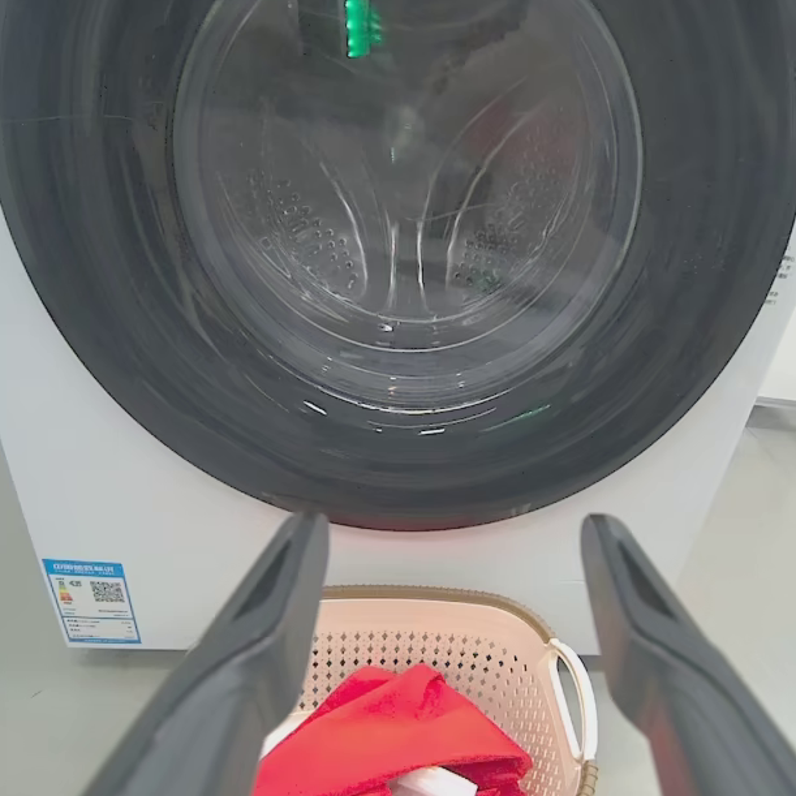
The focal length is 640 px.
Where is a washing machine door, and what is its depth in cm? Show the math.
Location: (59, 232)
Endpoints: (16, 250), (783, 250)
Size in pixels = 783 - 16 = 767 px
Real size ≈ 46.7 cm
Distance = focal length × real size / size in pixels = 640 × 46.7 / 767 = 39.0 cm
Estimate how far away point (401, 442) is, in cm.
46.1
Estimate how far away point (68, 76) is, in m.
0.332
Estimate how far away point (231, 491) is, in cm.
49.2
